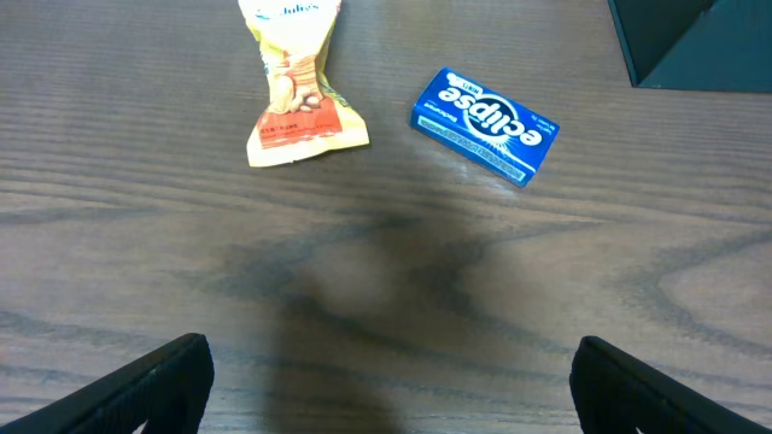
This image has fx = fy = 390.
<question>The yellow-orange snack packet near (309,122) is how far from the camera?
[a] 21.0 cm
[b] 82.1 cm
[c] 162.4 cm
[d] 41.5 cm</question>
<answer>[a] 21.0 cm</answer>
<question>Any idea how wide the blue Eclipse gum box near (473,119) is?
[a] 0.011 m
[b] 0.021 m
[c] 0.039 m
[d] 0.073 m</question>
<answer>[c] 0.039 m</answer>
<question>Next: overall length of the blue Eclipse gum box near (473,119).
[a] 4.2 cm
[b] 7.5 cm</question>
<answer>[b] 7.5 cm</answer>
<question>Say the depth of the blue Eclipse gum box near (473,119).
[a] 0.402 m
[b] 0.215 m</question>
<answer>[b] 0.215 m</answer>
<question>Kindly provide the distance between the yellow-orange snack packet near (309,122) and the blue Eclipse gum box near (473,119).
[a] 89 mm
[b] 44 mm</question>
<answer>[a] 89 mm</answer>
